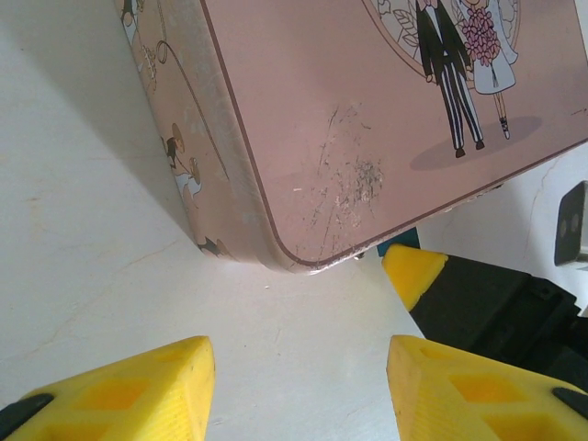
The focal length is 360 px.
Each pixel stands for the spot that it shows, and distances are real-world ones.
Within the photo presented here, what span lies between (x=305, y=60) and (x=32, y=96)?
0.115 metres

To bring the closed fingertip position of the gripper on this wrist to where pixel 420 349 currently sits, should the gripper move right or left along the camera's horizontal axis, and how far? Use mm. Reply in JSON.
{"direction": "right", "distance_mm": 26}

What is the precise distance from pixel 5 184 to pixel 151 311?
0.253 ft

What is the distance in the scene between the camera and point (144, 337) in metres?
0.162

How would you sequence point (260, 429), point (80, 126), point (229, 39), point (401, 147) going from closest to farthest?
1. point (229, 39)
2. point (401, 147)
3. point (80, 126)
4. point (260, 429)

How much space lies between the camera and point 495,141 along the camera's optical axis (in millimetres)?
164

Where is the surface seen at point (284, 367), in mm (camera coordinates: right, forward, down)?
(-6, 196, 81)

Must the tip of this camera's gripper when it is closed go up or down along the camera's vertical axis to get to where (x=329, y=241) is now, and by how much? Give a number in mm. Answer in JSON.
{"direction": "up", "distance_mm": 28}

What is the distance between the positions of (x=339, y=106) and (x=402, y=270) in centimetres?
10.7

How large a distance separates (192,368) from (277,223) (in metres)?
0.046

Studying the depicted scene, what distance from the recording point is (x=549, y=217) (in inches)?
13.98

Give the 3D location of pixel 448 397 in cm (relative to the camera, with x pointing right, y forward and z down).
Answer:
(2.6, 6.1, 3.0)

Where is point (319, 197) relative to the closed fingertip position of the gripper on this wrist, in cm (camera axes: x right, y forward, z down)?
(0.6, 2.1, -4.2)

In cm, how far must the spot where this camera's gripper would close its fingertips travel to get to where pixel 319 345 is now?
12.2

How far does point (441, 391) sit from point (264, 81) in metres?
0.091

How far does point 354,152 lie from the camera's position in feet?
0.402

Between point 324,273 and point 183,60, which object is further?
point 324,273

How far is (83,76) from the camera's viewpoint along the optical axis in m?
0.156

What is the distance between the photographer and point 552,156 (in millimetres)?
191

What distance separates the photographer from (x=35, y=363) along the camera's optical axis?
141mm

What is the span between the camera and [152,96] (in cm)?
16.0

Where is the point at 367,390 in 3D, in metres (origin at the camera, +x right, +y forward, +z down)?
(0.046, 0.225, 0.107)

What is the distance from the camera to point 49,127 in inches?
5.84

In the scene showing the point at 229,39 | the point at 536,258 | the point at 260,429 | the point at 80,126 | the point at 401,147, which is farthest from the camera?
the point at 536,258

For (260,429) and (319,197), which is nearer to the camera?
(319,197)

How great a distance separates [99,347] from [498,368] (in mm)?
150

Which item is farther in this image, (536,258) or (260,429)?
(536,258)
